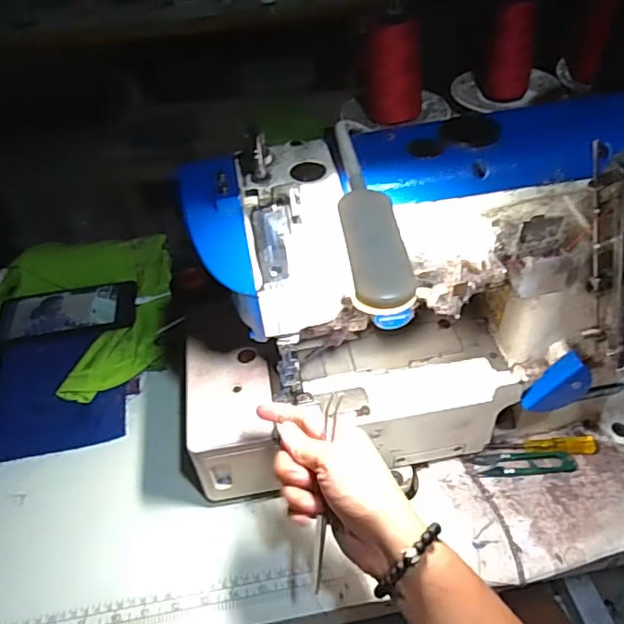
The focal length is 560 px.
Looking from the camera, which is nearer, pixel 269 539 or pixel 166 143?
pixel 269 539

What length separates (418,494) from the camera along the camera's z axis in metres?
0.54

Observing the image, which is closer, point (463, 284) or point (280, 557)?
point (463, 284)

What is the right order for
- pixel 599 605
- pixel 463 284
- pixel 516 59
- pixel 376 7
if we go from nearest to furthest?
pixel 463 284, pixel 516 59, pixel 599 605, pixel 376 7

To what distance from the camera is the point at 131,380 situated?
0.64 m

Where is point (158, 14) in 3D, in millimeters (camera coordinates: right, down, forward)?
(-494, -959, 1792)

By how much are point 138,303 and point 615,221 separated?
52.9 centimetres

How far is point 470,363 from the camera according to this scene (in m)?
0.51

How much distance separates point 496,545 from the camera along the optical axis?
1.612 ft

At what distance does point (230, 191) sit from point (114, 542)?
0.36 m

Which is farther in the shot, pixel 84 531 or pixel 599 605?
pixel 599 605

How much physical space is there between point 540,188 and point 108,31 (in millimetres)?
1819

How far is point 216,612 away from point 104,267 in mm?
453

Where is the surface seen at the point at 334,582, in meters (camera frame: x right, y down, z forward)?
(0.020, 0.234, 0.481)

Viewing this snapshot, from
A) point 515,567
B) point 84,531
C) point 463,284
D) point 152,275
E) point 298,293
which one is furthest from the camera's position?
point 152,275

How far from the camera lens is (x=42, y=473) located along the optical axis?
0.57 m

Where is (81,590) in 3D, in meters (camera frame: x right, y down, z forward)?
(-0.205, 0.247, 0.494)

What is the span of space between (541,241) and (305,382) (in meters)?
0.24

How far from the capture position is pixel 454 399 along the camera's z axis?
0.49 m

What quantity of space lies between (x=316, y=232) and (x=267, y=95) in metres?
1.82

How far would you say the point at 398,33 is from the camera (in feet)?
1.93

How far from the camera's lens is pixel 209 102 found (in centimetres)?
200.1

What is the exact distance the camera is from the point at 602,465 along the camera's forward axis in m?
0.55
